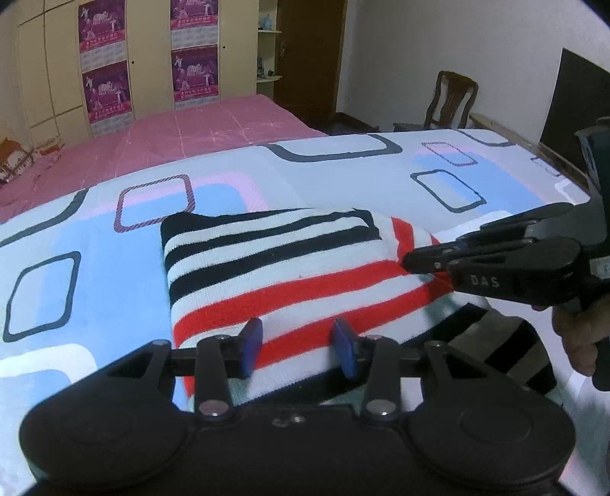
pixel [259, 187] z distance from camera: 35 centimetres
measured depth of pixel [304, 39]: 232 centimetres
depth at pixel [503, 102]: 138 centimetres
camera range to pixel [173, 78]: 179 centimetres
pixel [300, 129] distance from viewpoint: 124 centimetres
